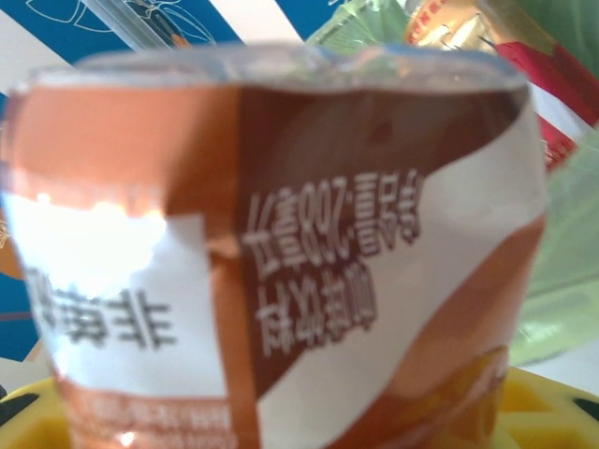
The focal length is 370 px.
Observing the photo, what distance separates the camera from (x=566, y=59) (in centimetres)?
19.4

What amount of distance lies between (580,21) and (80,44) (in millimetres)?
727

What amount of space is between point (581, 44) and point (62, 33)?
73.7 centimetres

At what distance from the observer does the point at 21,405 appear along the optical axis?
5.9 centimetres

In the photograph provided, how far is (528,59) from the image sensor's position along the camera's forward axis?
0.642 ft

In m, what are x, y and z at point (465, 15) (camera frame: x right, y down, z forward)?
(0.101, -0.126, 0.219)

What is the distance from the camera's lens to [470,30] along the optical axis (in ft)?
0.712

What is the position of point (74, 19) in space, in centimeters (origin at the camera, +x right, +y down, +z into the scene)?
(-38.7, -35.6, 63.1)

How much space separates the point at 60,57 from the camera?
63.1cm

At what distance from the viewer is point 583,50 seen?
22.4 cm

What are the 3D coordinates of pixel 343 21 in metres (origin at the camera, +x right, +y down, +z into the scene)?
(0.038, -0.171, 0.307)

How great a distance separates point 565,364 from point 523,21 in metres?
0.294

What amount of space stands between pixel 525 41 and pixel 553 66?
0.022m

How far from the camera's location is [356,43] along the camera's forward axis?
0.315m

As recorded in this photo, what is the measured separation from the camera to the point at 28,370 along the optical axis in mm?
720

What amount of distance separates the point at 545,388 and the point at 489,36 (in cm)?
21.0

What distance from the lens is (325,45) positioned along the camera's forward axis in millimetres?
318

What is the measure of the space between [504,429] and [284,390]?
0.040 m
